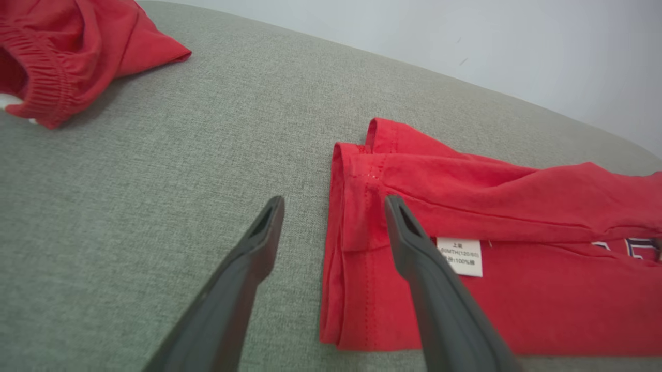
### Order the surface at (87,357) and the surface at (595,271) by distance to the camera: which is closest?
In the comparison between the surface at (87,357) and the surface at (595,271), the closer to the camera is the surface at (87,357).

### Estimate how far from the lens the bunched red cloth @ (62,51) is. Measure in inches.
From the lens, the bunched red cloth @ (62,51) is about 5.2 in away.

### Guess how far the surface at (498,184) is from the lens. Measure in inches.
The distance from the camera to the surface at (498,184) is 6.0 in.

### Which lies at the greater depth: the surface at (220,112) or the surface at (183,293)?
Comparing how far the surface at (220,112) and the surface at (183,293) are from the camera, the farther is the surface at (220,112).

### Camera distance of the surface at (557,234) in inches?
From the lens, the surface at (557,234) is about 6.0 in away.

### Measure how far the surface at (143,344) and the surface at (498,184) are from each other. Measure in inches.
Taking depth into account, the surface at (143,344) and the surface at (498,184) are 7.8 in apart.

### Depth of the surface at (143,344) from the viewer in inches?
The surface at (143,344) appears at a camera distance of 3.9 in.

